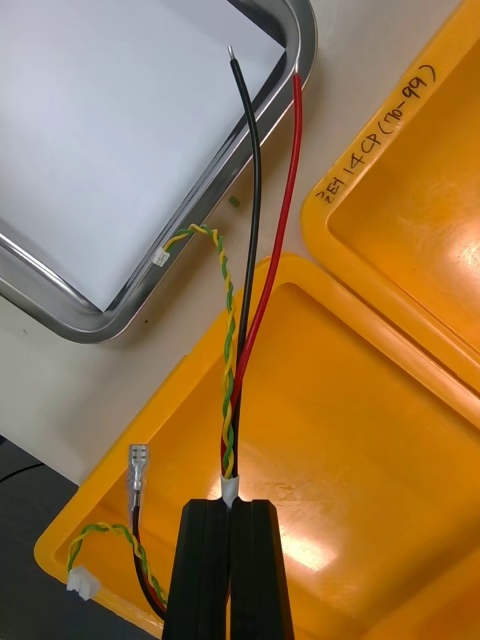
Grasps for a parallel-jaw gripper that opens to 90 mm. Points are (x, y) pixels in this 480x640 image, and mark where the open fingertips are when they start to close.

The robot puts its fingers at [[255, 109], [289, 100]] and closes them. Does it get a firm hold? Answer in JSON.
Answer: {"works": false, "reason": "finger_hits_object"}

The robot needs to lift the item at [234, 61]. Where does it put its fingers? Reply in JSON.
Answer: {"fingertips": [[214, 77], [257, 61]]}

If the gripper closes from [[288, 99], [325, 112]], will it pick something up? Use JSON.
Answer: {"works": false, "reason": "slips"}

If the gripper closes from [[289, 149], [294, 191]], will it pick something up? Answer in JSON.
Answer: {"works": false, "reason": "too_narrow"}

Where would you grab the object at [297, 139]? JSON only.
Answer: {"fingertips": [[273, 163], [310, 178]]}

